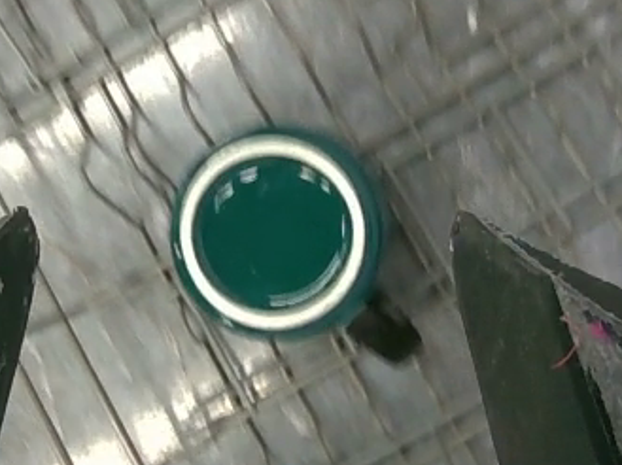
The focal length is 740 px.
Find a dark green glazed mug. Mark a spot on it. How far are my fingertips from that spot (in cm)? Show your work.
Where the fingertips would meet: at (242, 235), depth ≈ 14.9 cm
Dark green glazed mug: at (278, 216), depth ≈ 27.8 cm
Ahead = object depth − fingertip depth = 27.8 − 14.9 = 12.9 cm
Right of the fingertips ≈ 1.2 cm
Down from the fingertips ≈ 1.1 cm
Straight-line distance = √(ahead² + right² + down²) = √(12.9² + 1.2² + 1.1²) = 13.0 cm
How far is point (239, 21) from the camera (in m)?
0.384
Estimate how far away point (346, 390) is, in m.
0.359
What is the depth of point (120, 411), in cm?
37.4
